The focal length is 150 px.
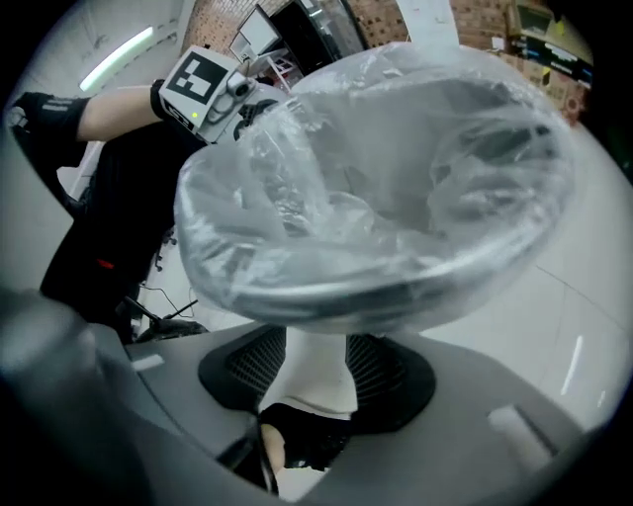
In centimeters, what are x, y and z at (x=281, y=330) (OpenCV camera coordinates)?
(-2.5, 5.8, 9.5)

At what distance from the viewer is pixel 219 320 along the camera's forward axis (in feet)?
1.484

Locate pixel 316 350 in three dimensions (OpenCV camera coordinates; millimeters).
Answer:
(-2, 227, 290)

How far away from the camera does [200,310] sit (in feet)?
1.727

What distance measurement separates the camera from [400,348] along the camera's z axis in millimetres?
61

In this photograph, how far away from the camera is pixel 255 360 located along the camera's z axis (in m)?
0.069

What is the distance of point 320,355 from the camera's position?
281 mm

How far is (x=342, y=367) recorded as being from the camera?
250 millimetres

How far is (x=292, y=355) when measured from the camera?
30.4 centimetres

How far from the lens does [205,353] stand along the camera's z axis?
0.052m

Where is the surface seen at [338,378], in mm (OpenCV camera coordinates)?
(43, 264, 242)

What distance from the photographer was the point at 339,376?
9.59 inches
